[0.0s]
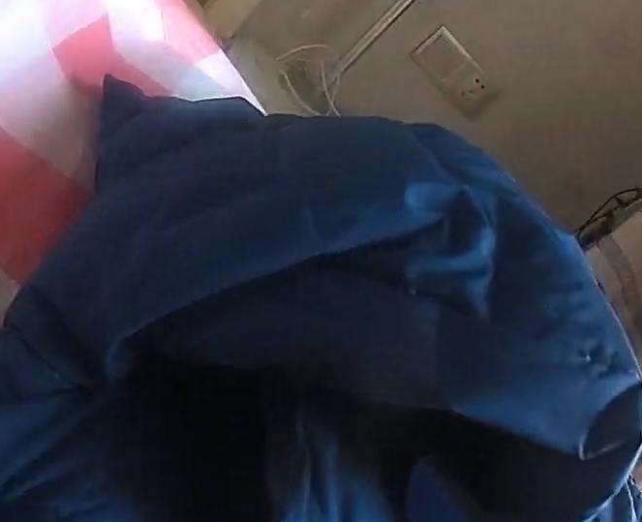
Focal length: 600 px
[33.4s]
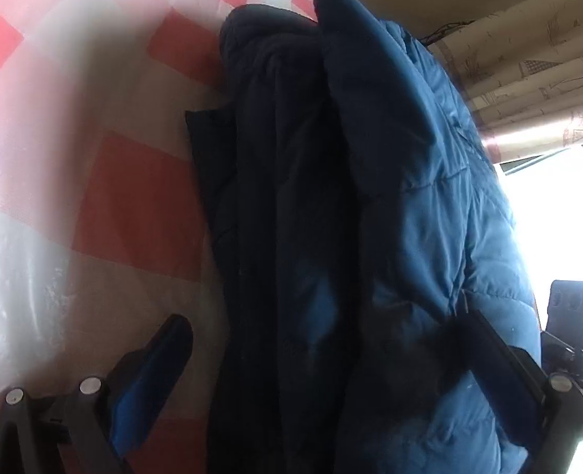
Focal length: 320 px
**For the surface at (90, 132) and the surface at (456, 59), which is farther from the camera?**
surface at (456, 59)

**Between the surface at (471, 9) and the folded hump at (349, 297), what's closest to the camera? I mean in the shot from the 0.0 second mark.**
folded hump at (349, 297)

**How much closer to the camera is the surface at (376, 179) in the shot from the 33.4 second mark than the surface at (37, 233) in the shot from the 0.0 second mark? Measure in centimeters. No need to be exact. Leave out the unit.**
7

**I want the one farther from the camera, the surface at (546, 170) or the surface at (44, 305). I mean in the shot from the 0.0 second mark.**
surface at (546, 170)

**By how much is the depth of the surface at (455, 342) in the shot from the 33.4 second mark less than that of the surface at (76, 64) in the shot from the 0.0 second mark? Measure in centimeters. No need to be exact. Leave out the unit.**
14

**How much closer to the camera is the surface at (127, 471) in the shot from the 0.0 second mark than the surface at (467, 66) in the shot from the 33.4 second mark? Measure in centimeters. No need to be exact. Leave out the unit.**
77

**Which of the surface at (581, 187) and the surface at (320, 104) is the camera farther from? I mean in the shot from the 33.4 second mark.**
surface at (581, 187)

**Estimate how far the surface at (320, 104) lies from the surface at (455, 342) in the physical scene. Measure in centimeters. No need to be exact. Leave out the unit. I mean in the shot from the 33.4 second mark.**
9

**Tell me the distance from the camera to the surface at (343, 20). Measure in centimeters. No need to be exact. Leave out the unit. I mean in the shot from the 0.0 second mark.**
100

